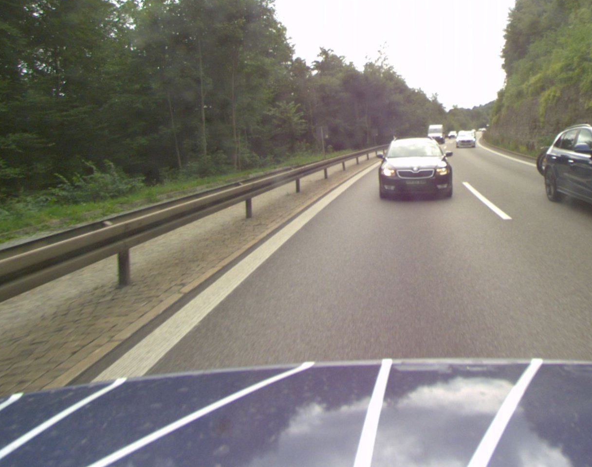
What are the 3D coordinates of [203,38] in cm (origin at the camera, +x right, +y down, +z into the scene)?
(-602, -1279, 2907)

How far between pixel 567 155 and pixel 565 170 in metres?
1.56

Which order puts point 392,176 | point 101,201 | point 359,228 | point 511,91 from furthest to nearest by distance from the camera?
point 511,91
point 101,201
point 392,176
point 359,228

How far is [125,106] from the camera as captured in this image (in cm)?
2944

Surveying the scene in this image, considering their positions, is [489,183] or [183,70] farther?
[183,70]

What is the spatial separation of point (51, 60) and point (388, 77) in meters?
42.2

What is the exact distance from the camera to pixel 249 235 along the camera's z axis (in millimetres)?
8361

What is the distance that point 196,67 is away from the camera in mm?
28643

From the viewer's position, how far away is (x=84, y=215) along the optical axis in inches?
609

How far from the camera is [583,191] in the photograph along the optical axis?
23.2ft

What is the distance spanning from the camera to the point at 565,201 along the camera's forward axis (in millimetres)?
7732

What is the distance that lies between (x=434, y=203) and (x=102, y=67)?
27.4m

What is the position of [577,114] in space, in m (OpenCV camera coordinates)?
(13.07, -5.27, 17.95)

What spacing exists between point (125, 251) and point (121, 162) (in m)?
22.8

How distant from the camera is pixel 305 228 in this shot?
832cm

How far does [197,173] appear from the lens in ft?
85.1

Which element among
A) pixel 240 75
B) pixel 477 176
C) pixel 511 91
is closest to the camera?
pixel 477 176

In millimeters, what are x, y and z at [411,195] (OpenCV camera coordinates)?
(3073, -954, 11503)

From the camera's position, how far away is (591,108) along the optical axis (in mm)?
15950

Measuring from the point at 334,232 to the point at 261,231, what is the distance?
54.1 inches

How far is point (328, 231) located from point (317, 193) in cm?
530

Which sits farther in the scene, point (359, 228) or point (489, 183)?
point (489, 183)
